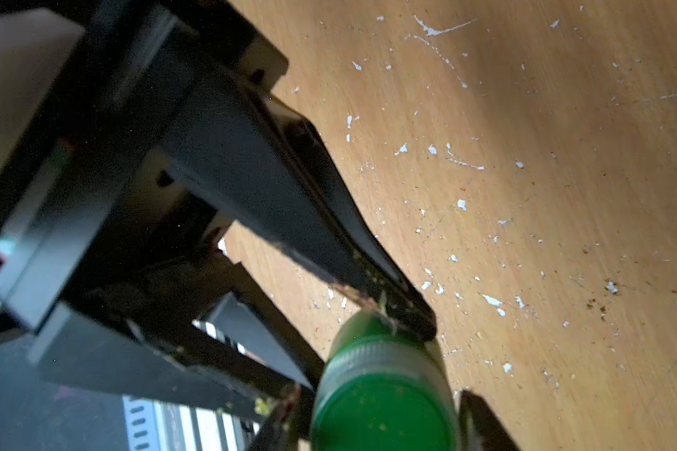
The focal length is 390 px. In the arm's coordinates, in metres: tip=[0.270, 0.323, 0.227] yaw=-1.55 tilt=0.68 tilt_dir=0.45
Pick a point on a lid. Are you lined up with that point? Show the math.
Lid: at (383, 448)
Going straight down, the gripper lands at: (371, 419)
Gap right in the image ≈ 0.007 m
Gap up in the image ≈ 0.000 m
Image right, in the arm's axes = (cos(yaw), sin(yaw)) = (cos(-1.55), sin(-1.55)) = (0.021, -1.000)
Image up, in the arm's axes = (-sin(yaw), cos(yaw)) = (1.000, 0.021)
Move = gap right × image right + gap up × image up = 0.007 × (0.021, -1.000) + 0.000 × (1.000, 0.021) = (0.000, -0.007) m
Goal = tip + move = (0.270, 0.323) + (0.000, -0.007) = (0.270, 0.316) m
Length of the move = √(0.000² + (-0.007)²) = 0.007 m
Lined up (within 0.02 m)? 0.007 < 0.02, so yes
